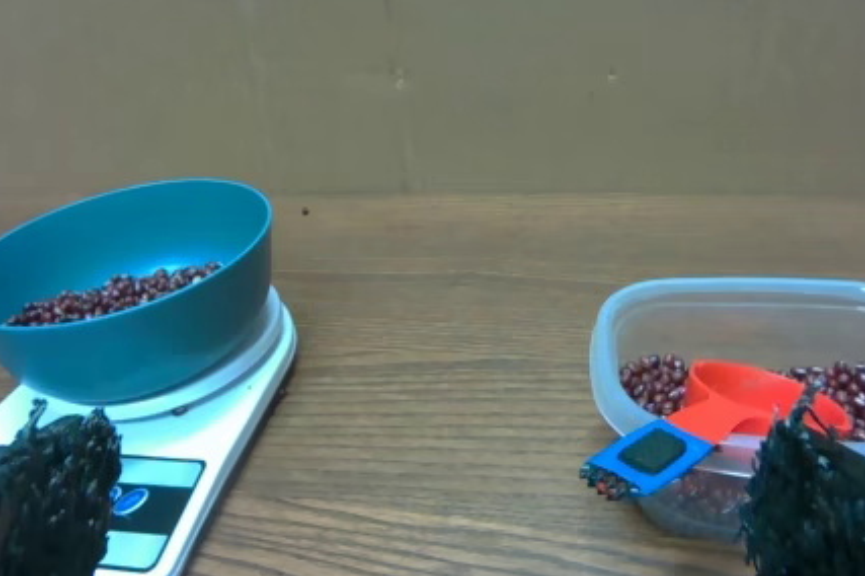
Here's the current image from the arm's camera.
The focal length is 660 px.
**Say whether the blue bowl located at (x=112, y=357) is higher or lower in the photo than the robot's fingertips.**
Higher

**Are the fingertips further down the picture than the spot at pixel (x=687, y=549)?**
No

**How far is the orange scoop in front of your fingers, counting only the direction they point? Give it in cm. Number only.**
15.5

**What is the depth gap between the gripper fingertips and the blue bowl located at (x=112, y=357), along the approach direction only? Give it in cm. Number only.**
17.9

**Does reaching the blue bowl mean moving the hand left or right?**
left

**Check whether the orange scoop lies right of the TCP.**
Yes

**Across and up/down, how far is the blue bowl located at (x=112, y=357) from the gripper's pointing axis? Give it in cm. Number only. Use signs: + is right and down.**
(-15.6, 12.0)

